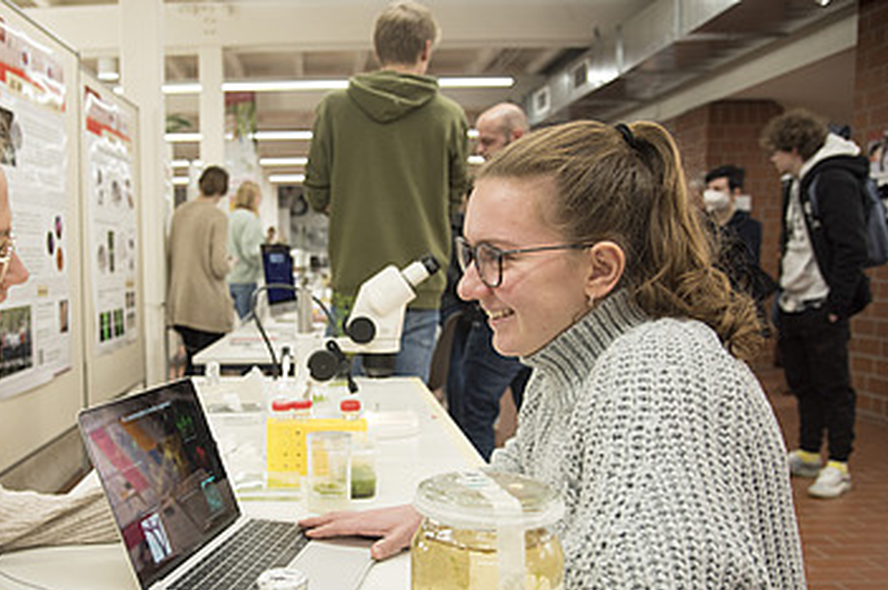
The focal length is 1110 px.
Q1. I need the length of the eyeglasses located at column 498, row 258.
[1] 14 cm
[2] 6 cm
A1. [1] 14 cm

